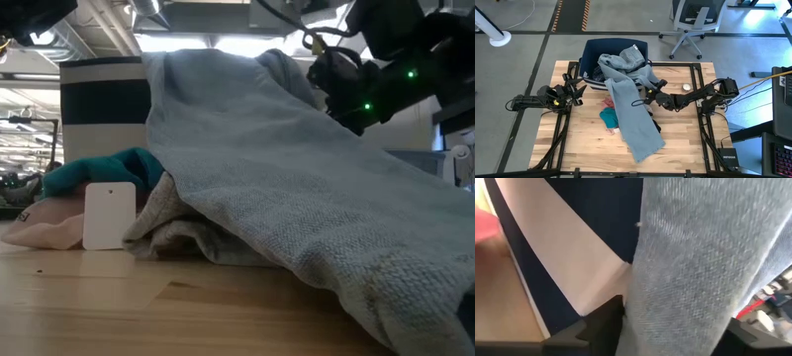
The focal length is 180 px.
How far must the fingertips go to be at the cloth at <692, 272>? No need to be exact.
Approximately 5 centimetres
